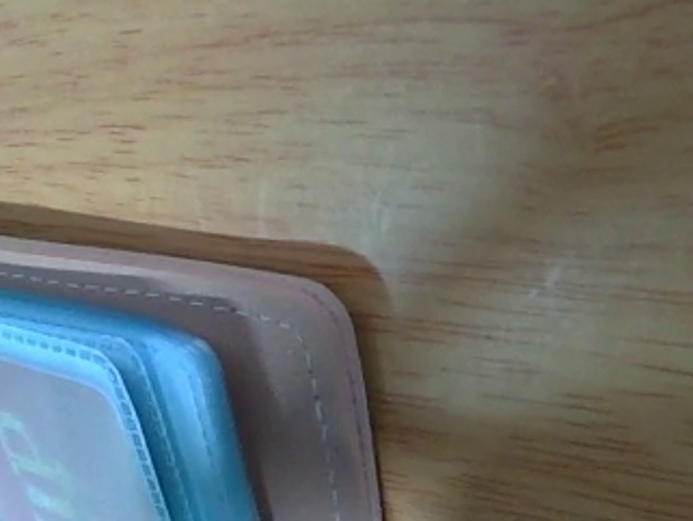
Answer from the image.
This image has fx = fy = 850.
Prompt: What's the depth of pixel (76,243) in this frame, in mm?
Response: Maybe 98 mm.

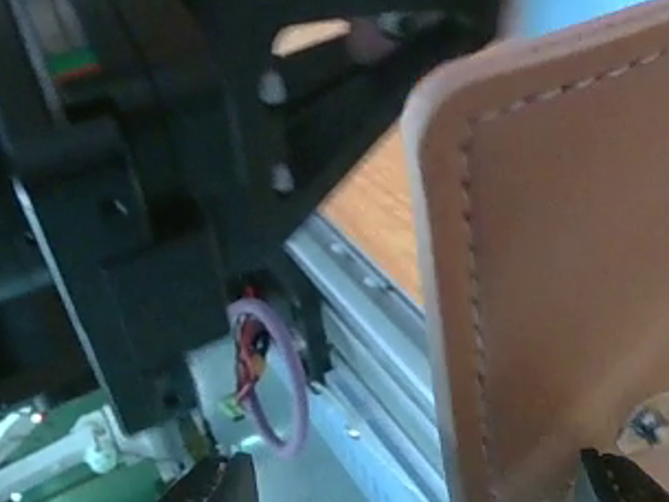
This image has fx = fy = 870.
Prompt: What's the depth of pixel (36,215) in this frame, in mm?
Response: Maybe 104 mm.

